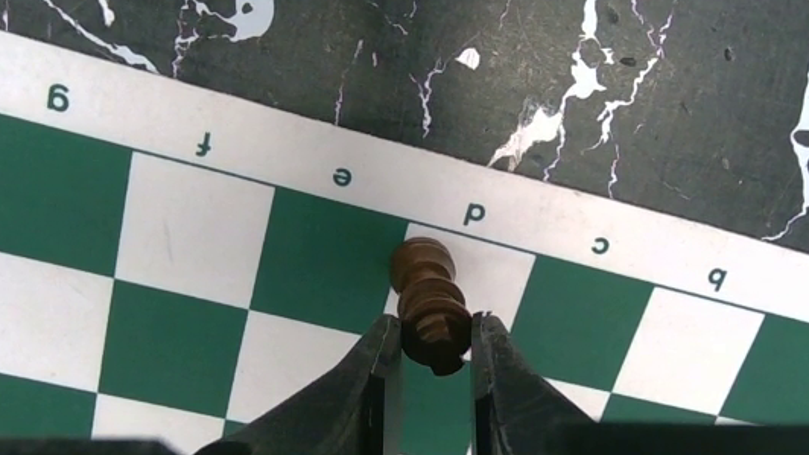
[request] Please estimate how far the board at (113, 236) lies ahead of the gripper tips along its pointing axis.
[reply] Approx. 1.4 in.
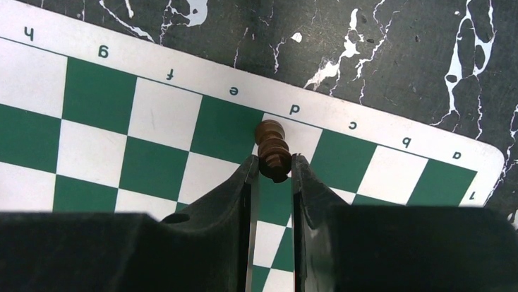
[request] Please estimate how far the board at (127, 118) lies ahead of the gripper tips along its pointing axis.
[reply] Approx. 1.4 in.
